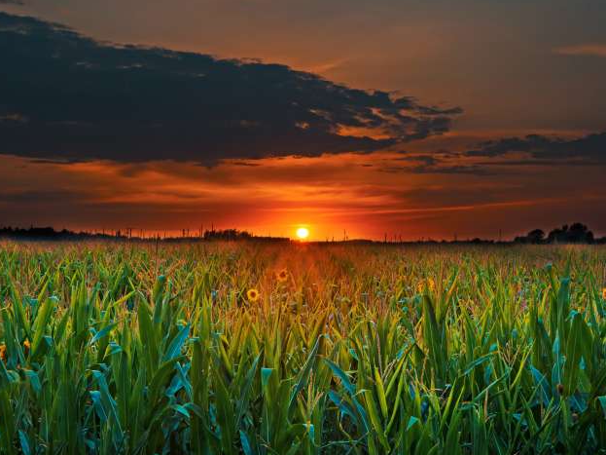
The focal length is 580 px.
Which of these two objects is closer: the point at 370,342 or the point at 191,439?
the point at 191,439

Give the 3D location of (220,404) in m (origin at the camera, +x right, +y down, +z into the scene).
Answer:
(-0.38, 0.82, 2.70)

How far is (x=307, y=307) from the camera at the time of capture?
5486 mm

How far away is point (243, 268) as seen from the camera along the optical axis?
792 centimetres

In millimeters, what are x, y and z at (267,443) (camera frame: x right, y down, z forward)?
(-159, 981, 2654)

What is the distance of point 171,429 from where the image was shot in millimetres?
2932

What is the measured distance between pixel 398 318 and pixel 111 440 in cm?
195

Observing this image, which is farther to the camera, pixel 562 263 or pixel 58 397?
pixel 562 263

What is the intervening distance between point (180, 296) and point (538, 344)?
2849 mm

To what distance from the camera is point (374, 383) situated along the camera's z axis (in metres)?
3.06

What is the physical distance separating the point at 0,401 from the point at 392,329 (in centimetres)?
216

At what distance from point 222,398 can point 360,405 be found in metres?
0.66

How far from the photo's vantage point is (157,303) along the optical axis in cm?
323

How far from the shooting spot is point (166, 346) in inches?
130

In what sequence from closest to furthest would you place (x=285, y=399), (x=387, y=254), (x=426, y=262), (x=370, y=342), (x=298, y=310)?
1. (x=285, y=399)
2. (x=370, y=342)
3. (x=298, y=310)
4. (x=426, y=262)
5. (x=387, y=254)

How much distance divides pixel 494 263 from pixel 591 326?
24.2ft

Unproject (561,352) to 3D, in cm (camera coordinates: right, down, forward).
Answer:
(158, 76, 357)

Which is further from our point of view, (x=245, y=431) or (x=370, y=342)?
(x=370, y=342)

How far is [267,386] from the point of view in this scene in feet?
8.89

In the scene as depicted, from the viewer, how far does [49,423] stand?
287 cm

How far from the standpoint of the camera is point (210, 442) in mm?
2679

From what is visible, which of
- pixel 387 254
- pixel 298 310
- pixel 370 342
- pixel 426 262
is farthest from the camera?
pixel 387 254

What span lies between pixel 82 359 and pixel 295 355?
3.90 ft
